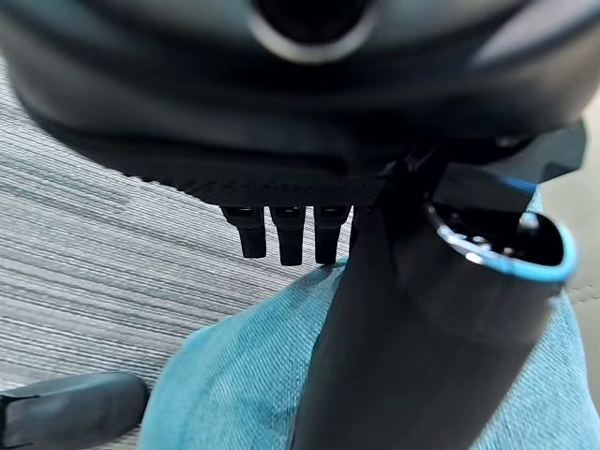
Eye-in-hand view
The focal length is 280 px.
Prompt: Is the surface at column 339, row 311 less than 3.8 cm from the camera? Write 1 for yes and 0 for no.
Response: 0

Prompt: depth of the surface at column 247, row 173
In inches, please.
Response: 2.8 in

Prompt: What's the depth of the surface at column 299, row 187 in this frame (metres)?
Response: 0.078 m

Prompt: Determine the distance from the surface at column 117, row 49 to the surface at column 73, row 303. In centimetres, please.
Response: 50.5 cm

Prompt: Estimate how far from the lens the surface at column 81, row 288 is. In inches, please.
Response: 16.7 in

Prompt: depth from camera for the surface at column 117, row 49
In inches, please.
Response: 1.8 in

